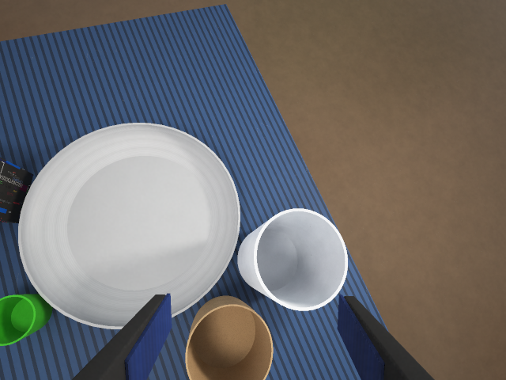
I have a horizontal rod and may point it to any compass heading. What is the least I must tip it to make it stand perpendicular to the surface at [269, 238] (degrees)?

Around 90 deg.

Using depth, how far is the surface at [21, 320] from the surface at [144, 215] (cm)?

Around 18 cm.

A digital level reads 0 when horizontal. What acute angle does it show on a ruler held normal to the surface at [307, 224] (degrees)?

Around 1 deg.

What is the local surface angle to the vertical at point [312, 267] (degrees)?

Around 1 deg.

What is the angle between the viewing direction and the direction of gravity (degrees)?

Around 19 deg.

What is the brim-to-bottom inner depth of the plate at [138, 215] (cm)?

Around 3 cm.

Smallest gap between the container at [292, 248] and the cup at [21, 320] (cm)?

Around 23 cm.

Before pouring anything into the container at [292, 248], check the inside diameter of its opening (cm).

Around 9 cm.

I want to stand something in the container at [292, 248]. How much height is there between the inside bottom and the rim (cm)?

Around 13 cm.

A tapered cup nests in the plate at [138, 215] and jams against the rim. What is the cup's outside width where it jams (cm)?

Around 26 cm.

